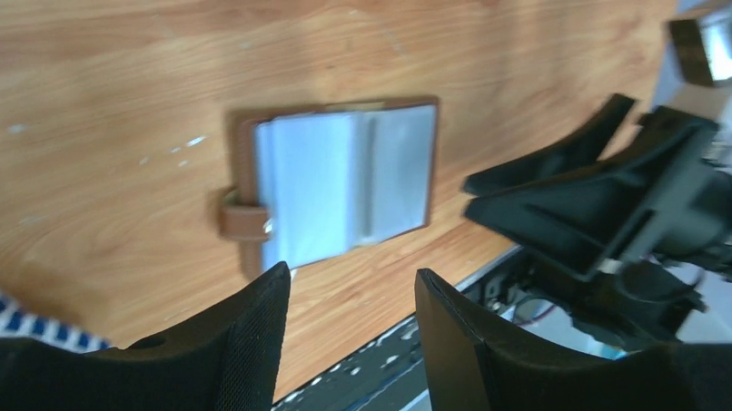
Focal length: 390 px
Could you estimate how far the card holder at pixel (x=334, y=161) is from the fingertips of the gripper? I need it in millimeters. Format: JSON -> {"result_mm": 108}
